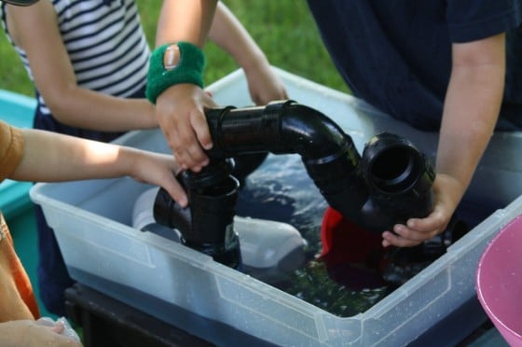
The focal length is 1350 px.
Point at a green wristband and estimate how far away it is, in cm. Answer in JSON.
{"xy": [176, 72], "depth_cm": 155.9}
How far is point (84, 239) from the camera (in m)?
1.65
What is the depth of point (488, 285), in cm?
134.3
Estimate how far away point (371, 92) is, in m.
1.74
